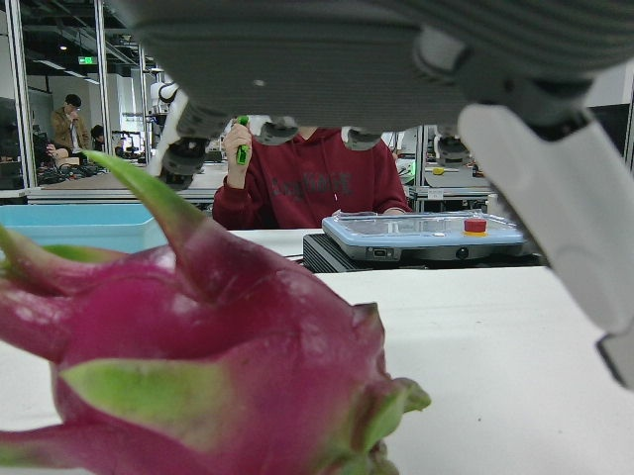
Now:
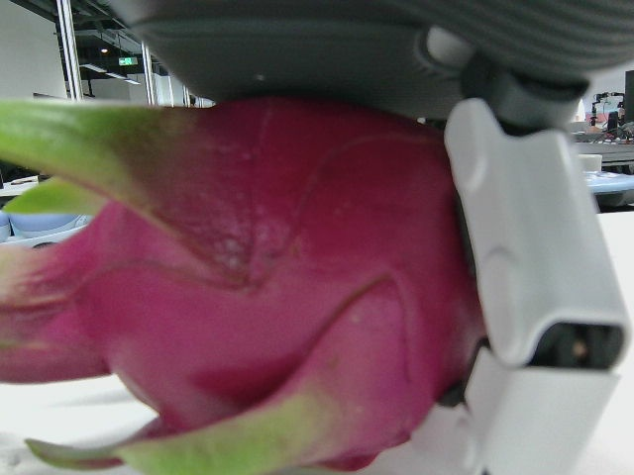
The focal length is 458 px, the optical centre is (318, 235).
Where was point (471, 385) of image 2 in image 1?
out of view
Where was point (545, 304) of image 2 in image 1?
out of view
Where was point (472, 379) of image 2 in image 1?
out of view
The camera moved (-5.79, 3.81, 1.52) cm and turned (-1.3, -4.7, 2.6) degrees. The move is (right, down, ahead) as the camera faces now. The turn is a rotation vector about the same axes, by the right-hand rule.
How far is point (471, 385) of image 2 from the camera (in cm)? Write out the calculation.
Same point in image 1: out of view, so can't triangulate
Depth ≈ 8.1 cm
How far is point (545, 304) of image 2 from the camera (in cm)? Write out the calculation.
Same point in image 1: out of view, so can't triangulate
Depth ≈ 6.8 cm
